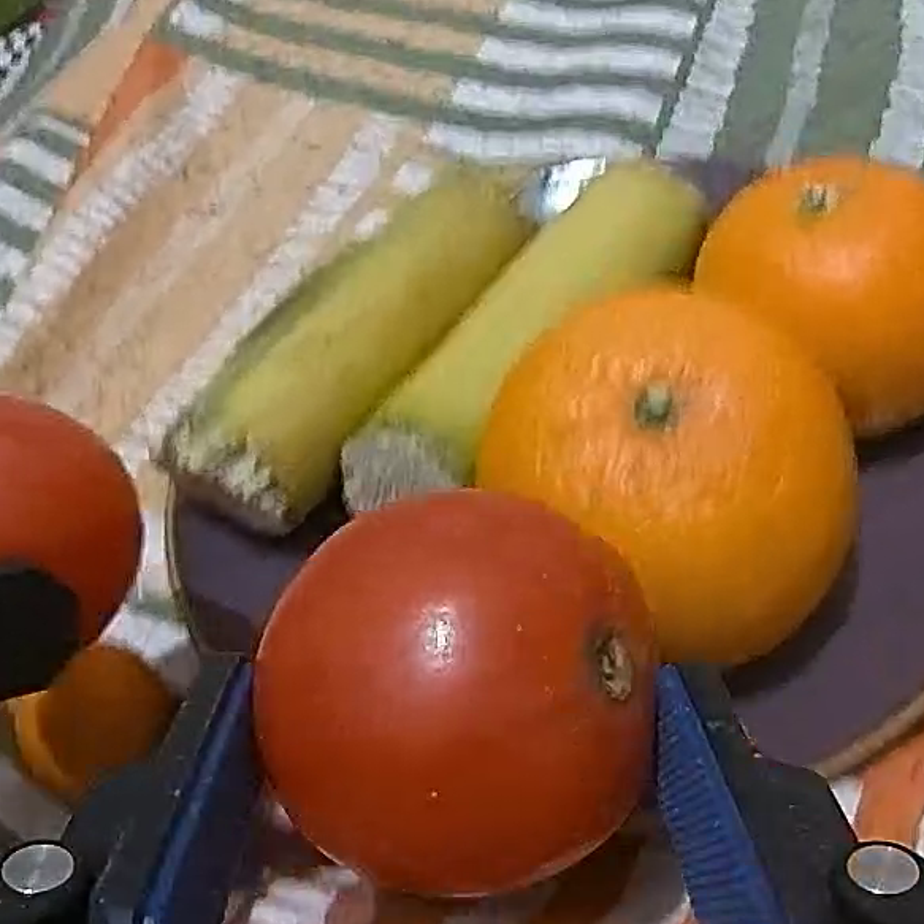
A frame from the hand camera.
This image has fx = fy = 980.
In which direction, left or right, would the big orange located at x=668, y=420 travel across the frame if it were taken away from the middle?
Right
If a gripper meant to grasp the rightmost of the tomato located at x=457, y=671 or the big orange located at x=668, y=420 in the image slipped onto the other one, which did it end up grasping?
The tomato
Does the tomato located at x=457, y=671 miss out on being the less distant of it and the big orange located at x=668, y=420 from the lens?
No
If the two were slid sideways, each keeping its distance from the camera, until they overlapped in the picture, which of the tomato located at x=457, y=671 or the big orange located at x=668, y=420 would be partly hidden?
The big orange
